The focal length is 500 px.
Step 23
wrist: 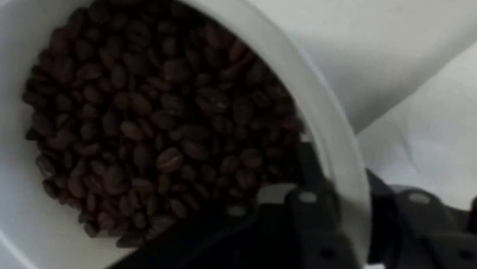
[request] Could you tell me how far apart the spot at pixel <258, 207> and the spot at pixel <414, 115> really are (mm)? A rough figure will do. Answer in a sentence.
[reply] Between the spot at pixel <258, 207> and the spot at pixel <414, 115>, the distance is 69 millimeters.
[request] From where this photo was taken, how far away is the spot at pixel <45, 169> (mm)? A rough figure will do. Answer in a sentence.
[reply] In camera coordinates, the spot at pixel <45, 169> has a depth of 199 millimeters.
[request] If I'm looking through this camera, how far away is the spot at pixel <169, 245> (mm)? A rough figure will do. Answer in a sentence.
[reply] The range from the camera to the spot at pixel <169, 245> is 106 millimeters.
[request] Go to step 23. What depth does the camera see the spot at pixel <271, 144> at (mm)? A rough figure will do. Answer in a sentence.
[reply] As far as I can tell, the spot at pixel <271, 144> is 177 millimeters from the camera.
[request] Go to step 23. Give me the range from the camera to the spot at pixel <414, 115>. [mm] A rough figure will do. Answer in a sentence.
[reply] Looking through the camera, the spot at pixel <414, 115> is about 164 millimeters away.
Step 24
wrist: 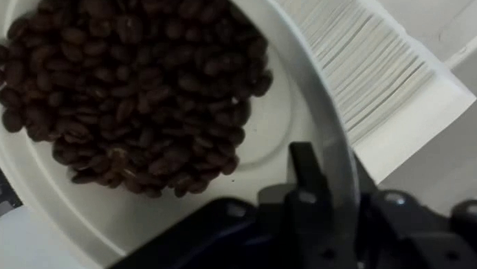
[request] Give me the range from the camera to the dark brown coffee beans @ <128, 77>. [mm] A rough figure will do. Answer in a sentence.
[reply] The estimated depth of the dark brown coffee beans @ <128, 77> from the camera is 179 millimeters.
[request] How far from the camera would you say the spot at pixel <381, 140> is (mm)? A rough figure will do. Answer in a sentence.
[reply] The z-distance from the camera to the spot at pixel <381, 140> is 336 millimeters.
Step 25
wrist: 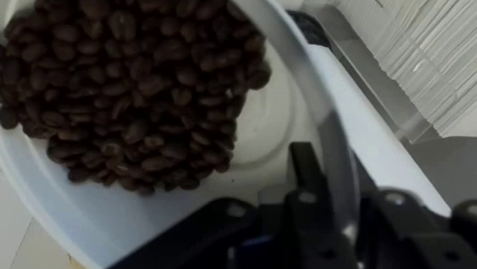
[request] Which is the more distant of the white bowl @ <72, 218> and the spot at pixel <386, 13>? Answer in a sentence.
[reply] Of the white bowl @ <72, 218> and the spot at pixel <386, 13>, the one sitting further away is the spot at pixel <386, 13>.
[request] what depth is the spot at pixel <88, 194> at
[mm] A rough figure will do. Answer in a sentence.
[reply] Seen from the camera, the spot at pixel <88, 194> lies at a depth of 212 millimeters.
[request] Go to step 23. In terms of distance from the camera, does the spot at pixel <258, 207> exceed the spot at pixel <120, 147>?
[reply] no
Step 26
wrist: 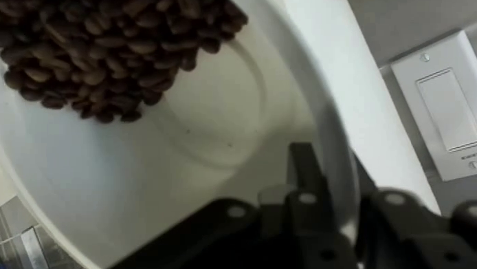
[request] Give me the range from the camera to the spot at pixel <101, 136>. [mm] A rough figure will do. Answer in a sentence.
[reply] The camera is separated from the spot at pixel <101, 136> by 210 millimeters.
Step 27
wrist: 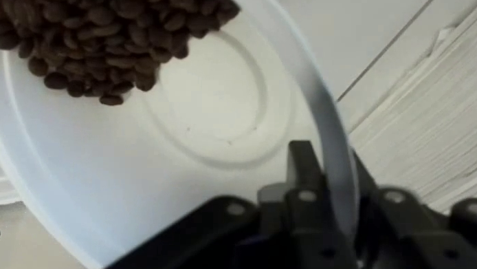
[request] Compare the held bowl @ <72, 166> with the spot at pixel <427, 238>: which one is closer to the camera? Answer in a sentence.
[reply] For the held bowl @ <72, 166> versus the spot at pixel <427, 238>, closer to the camera is the spot at pixel <427, 238>.
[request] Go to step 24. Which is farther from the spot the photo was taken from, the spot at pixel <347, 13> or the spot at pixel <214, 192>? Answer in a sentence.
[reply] Of the spot at pixel <347, 13> and the spot at pixel <214, 192>, the one sitting further away is the spot at pixel <347, 13>.
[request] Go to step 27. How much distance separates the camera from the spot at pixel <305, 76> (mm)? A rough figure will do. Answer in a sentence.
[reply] The spot at pixel <305, 76> has a depth from the camera of 127 millimeters.
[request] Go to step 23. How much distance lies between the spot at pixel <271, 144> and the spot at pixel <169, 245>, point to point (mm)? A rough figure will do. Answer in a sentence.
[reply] The spot at pixel <169, 245> lies at a distance from the spot at pixel <271, 144> of about 78 millimeters.
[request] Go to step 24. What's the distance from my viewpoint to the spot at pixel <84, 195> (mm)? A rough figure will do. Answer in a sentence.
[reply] The distance from the camera to the spot at pixel <84, 195> is 215 millimeters.
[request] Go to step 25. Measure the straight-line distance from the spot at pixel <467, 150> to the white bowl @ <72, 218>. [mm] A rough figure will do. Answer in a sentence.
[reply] The actual distance between the spot at pixel <467, 150> and the white bowl @ <72, 218> is close to 395 millimeters.
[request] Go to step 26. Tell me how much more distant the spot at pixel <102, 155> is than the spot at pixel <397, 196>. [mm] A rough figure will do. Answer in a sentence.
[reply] The depth of the spot at pixel <102, 155> exceeds that of the spot at pixel <397, 196> by 82 millimeters.
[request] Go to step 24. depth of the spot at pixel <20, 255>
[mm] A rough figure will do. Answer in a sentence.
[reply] Looking through the camera, the spot at pixel <20, 255> is about 365 millimeters away.
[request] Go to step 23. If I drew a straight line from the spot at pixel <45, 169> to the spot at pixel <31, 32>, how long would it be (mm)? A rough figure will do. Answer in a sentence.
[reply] The segment joining the spot at pixel <45, 169> and the spot at pixel <31, 32> has a length of 57 millimeters.
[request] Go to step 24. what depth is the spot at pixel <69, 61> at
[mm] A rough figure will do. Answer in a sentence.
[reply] The camera depth at the spot at pixel <69, 61> is 179 millimeters.
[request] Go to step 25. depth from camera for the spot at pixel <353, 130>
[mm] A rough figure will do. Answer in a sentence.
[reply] The distance between the lens and the spot at pixel <353, 130> is 354 millimeters.
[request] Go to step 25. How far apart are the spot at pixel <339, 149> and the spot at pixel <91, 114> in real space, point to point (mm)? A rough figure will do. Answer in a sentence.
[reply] The spot at pixel <339, 149> and the spot at pixel <91, 114> are 104 millimeters apart.
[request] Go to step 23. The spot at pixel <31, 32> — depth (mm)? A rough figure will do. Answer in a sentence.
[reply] The spot at pixel <31, 32> is at a depth of 171 millimeters.
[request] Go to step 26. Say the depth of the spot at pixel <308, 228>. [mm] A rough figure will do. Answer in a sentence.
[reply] The spot at pixel <308, 228> appears at a camera distance of 110 millimeters.
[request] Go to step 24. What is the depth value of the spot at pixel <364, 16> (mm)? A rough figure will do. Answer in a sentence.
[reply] As far as I can tell, the spot at pixel <364, 16> is 333 millimeters from the camera.
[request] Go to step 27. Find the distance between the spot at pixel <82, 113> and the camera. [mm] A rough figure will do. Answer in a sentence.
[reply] The camera sees the spot at pixel <82, 113> at a depth of 211 millimeters.
